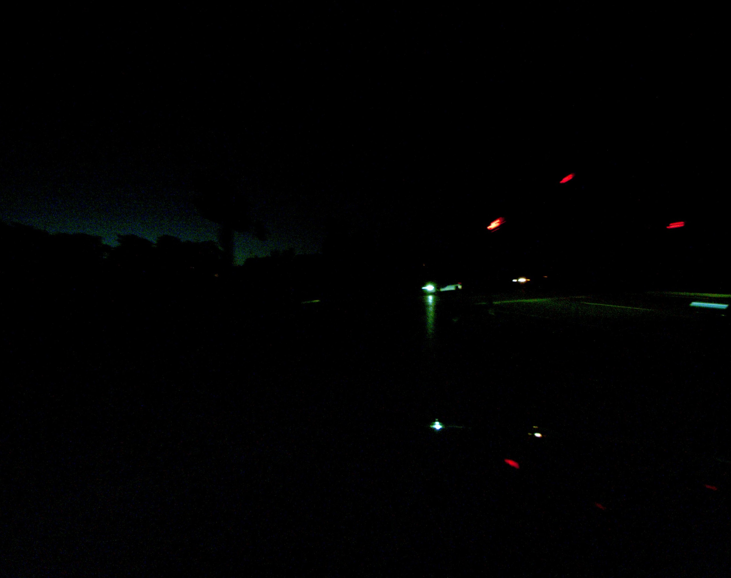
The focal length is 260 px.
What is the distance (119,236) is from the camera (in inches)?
1477

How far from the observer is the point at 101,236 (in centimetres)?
4125

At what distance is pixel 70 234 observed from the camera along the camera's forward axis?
39990 millimetres

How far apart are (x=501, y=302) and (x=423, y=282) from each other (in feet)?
83.6

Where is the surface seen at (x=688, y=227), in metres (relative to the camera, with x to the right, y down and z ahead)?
(16.23, -3.25, 12.96)

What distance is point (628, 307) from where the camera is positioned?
10884mm

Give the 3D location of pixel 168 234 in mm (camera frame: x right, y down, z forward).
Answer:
(-48890, -14096, 63244)

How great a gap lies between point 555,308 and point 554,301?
10.1ft

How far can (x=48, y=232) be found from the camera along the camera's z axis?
40.6m

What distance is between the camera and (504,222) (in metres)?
47.8

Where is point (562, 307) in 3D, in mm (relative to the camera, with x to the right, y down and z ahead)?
(9317, 722, 12226)

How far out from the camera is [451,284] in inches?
1056

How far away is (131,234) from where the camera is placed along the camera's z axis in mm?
40417

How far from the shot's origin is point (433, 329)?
8.83 metres
